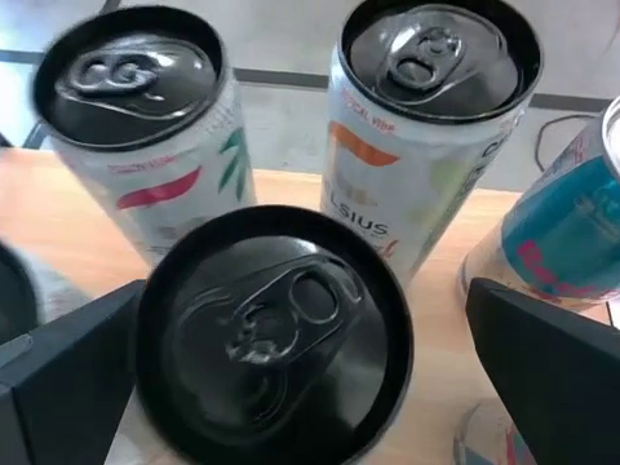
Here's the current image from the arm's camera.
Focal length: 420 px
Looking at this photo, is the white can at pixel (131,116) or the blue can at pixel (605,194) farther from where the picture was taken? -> blue can
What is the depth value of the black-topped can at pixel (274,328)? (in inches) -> 3.5
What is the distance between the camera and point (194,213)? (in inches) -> 5.1
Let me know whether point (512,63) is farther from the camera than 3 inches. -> yes
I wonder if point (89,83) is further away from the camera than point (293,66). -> no
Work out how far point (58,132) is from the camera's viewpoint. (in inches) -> 4.0
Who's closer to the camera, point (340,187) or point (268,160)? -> point (340,187)
